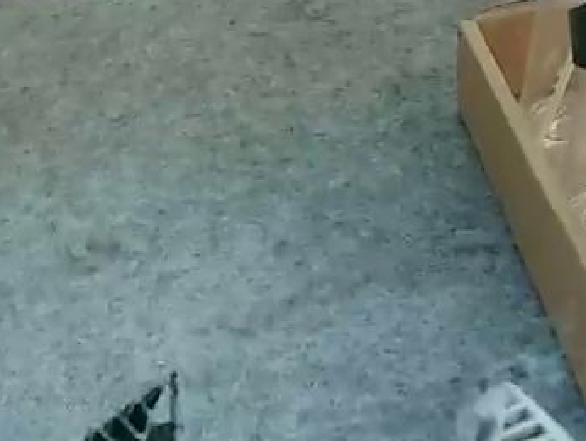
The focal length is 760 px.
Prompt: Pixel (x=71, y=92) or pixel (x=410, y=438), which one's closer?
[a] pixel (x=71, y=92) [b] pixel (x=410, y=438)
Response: b

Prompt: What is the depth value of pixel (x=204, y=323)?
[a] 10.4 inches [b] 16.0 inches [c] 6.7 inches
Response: a

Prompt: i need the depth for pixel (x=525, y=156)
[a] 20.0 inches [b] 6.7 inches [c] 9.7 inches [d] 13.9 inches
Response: c

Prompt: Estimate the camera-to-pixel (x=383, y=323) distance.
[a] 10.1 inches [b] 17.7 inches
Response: a

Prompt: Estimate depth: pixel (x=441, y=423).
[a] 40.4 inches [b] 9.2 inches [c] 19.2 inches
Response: b

